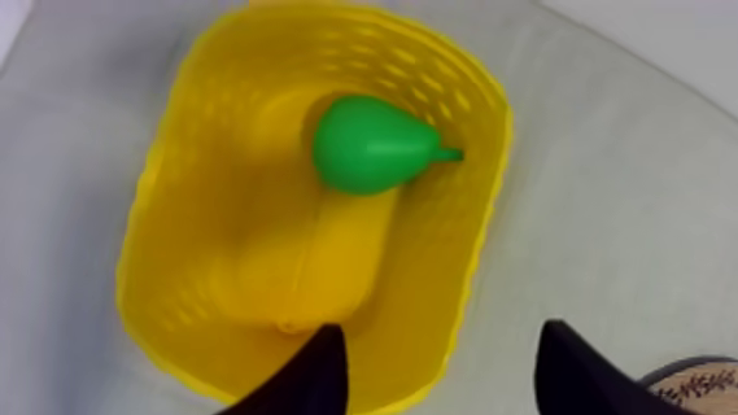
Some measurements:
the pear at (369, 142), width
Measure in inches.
2.9 in
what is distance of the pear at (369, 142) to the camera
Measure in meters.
0.295 m
